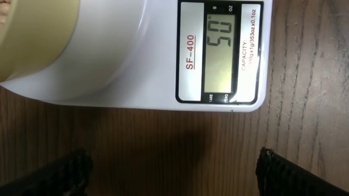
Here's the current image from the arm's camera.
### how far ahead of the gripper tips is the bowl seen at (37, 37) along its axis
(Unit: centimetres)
1.3 centimetres or so.

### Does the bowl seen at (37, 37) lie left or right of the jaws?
Left, I think.

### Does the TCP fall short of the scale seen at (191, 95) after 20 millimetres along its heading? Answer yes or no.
yes

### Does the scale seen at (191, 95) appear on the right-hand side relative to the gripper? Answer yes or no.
yes

